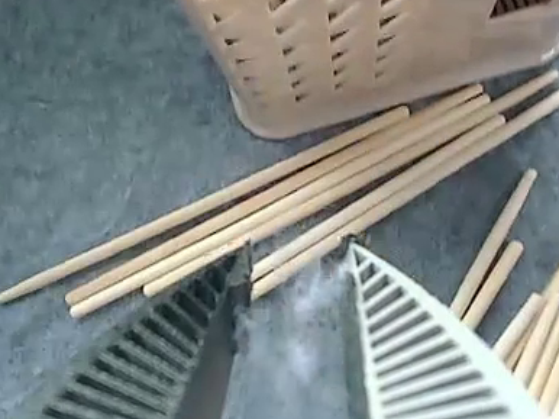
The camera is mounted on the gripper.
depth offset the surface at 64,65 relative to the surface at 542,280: 45 mm.
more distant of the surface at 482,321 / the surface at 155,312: The surface at 482,321.
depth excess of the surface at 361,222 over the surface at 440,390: 175 mm.
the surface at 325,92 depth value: 247 mm.
